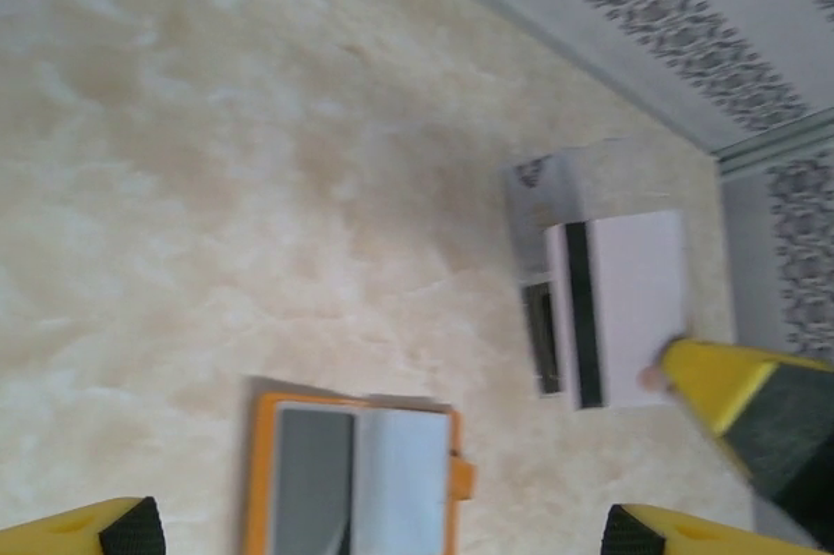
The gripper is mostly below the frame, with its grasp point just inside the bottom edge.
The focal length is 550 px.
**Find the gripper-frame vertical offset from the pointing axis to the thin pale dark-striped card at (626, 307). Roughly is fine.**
The TCP, moving up or down in the gripper's own frame to center on the thin pale dark-striped card at (626, 307), needs to go 1 in down.

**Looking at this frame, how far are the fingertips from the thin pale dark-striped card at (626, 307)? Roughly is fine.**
Around 8 in to the thin pale dark-striped card at (626, 307).

